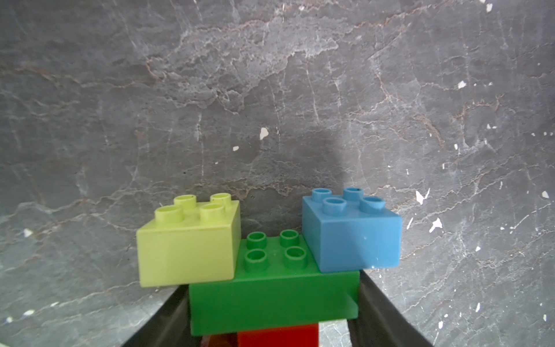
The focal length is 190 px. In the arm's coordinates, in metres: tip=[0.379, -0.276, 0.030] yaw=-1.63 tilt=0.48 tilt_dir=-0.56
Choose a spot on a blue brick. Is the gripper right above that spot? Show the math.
Blue brick: pixel (354, 237)
Spot straight below the gripper: (277, 276)
Gap right in the image ≈ 0.023 m
Gap up in the image ≈ 0.027 m
Image right, in the arm's axes = (cos(yaw), sin(yaw)) = (cos(-1.63), sin(-1.63)) = (-0.059, -0.998)
Image up, in the arm's axes = (-sin(yaw), cos(yaw)) = (0.998, -0.059)
Move = gap right × image right + gap up × image up = 0.023 × (-0.059, -0.998) + 0.027 × (0.998, -0.059) = (0.026, -0.025) m
New position = tip + move = (0.379, -0.276) + (0.026, -0.025) = (0.405, -0.301) m
Length of the move = √(0.026² + (-0.025)²) = 0.036 m
Lined up (within 0.02 m)? 0.036 ≥ 0.02, so no
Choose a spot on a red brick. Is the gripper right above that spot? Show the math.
Red brick: pixel (277, 336)
Spot straight below the gripper: (277, 276)
Gap right in the image ≈ -0.004 m
Gap up in the image ≈ -0.009 m
Image right, in the arm's axes = (cos(yaw), sin(yaw)) = (cos(-1.63), sin(-1.63)) = (-0.059, -0.998)
Image up, in the arm's axes = (-sin(yaw), cos(yaw)) = (0.998, -0.059)
Move = gap right × image right + gap up × image up = -0.004 × (-0.059, -0.998) + (-0.009) × (0.998, -0.059) = (-0.009, 0.005) m
New position = tip + move = (0.379, -0.276) + (-0.009, 0.005) = (0.370, -0.271) m
Length of the move = √((-0.009)² + 0.005²) = 0.010 m
Lined up (within 0.02 m)? 0.010 < 0.02, so yes
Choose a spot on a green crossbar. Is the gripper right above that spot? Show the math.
Green crossbar: pixel (270, 303)
Spot straight below the gripper: (277, 276)
Gap right in the image ≈ -0.007 m
Gap up in the image ≈ 0.006 m (measured parallel to the ground, though from here the point appears below the landing spot)
Image right, in the arm's axes = (cos(yaw), sin(yaw)) = (cos(-1.63), sin(-1.63)) = (-0.059, -0.998)
Image up, in the arm's axes = (-sin(yaw), cos(yaw)) = (0.998, -0.059)
Move = gap right × image right + gap up × image up = -0.007 × (-0.059, -0.998) + 0.006 × (0.998, -0.059) = (0.006, 0.007) m
New position = tip + move = (0.379, -0.276) + (0.006, 0.007) = (0.385, -0.269) m
Length of the move = √(0.006² + 0.007²) = 0.009 m
Lined up (within 0.02 m)? 0.009 < 0.02, so yes
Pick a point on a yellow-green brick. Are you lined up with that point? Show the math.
Yellow-green brick: pixel (186, 252)
Spot straight below the gripper: (277, 276)
Gap right in the image ≈ -0.037 m
Gap up in the image ≈ 0.025 m
Image right, in the arm's axes = (cos(yaw), sin(yaw)) = (cos(-1.63), sin(-1.63)) = (-0.059, -0.998)
Image up, in the arm's axes = (-sin(yaw), cos(yaw)) = (0.998, -0.059)
Move = gap right × image right + gap up × image up = -0.037 × (-0.059, -0.998) + 0.025 × (0.998, -0.059) = (0.027, 0.035) m
New position = tip + move = (0.379, -0.276) + (0.027, 0.035) = (0.406, -0.241) m
Length of the move = √(0.027² + 0.035²) = 0.044 m
Lined up (within 0.02 m)? 0.044 ≥ 0.02, so no
